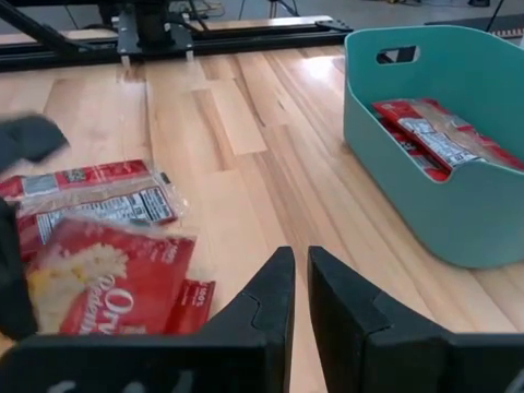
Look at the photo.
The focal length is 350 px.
How far to the left or right of where the gripper is pointing is the basket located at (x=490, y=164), in millimetres? Use signs: + is right. -> 129
Going 290 mm along the direction the fingers point: short of the basket still? Answer yes or no. -> No.
